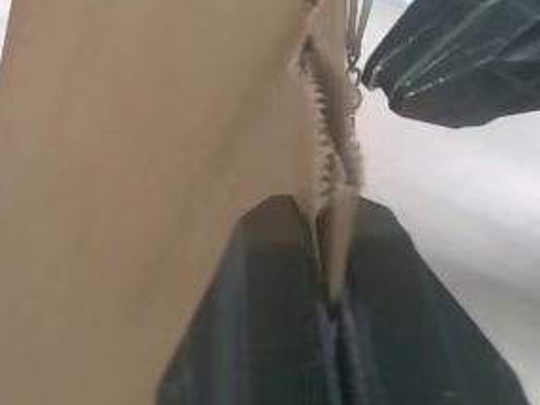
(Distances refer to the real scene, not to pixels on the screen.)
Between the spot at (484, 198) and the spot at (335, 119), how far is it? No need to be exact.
30 cm
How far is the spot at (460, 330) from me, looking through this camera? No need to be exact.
7 cm
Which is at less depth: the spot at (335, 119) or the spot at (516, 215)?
The spot at (335, 119)
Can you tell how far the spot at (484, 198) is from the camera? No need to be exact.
38 cm
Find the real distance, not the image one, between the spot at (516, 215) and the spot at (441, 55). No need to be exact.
25 cm
